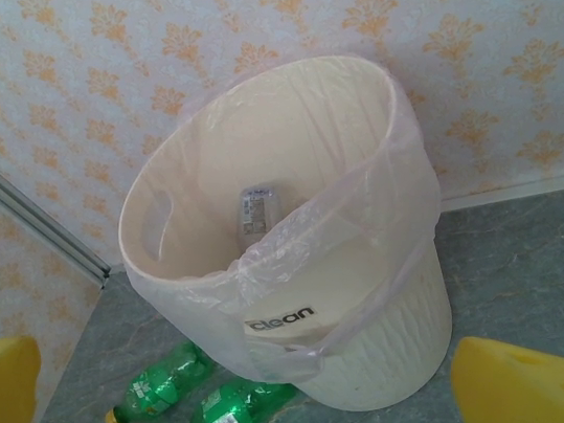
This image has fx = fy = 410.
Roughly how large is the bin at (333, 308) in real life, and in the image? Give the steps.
Real size ≈ 36.7 cm
Opposite edges: (235, 86), (342, 408)
Apparent size = √((342 - 235)² + (408 - 86)²) = 339 px
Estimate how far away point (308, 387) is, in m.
0.423
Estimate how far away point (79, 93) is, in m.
0.598
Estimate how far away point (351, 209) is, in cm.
22.0
